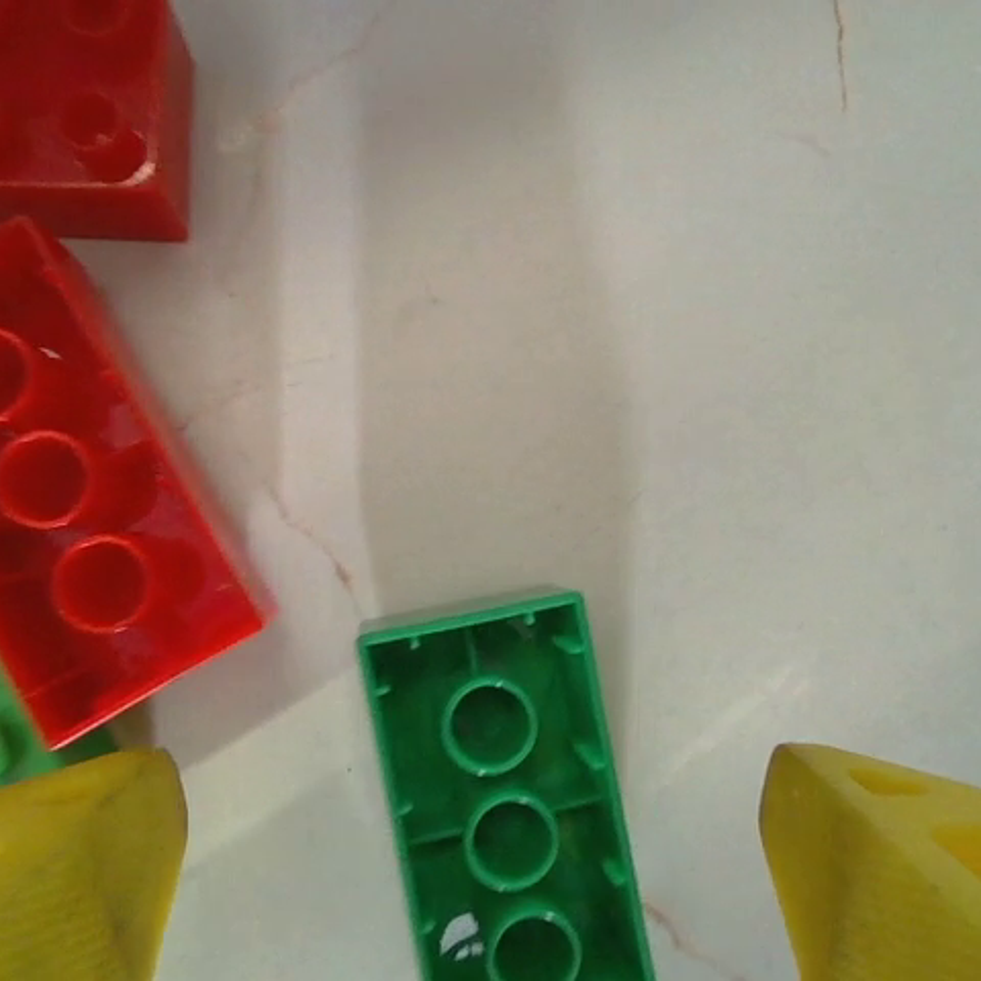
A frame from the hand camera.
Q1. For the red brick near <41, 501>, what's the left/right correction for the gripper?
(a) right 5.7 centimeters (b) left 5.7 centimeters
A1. (b)

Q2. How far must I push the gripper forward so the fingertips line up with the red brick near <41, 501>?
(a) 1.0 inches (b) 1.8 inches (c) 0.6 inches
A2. (a)

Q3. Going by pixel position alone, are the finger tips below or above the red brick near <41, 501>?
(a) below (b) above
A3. (a)

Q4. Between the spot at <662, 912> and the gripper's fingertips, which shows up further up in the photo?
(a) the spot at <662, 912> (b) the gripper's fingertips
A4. (b)

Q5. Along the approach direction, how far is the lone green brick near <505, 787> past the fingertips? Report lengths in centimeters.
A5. 1.3 centimeters

